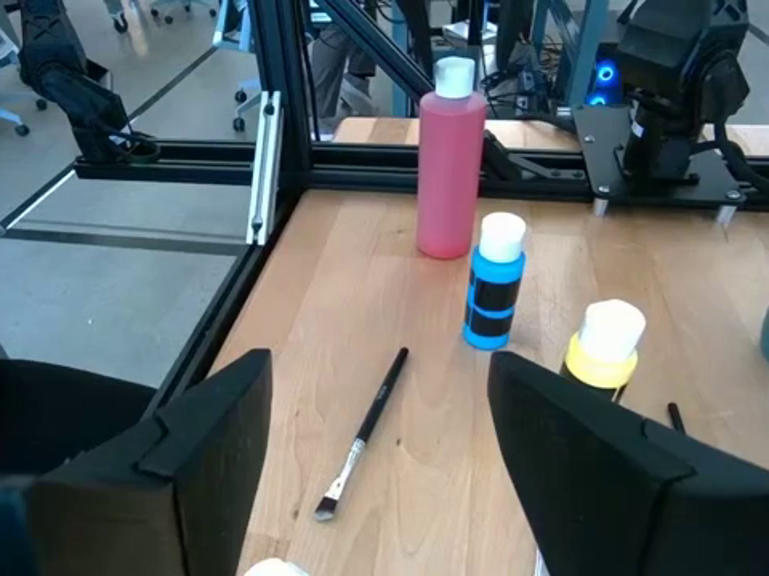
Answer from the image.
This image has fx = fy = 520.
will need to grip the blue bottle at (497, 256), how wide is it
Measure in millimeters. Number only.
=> 31
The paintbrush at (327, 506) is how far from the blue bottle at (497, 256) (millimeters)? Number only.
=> 182
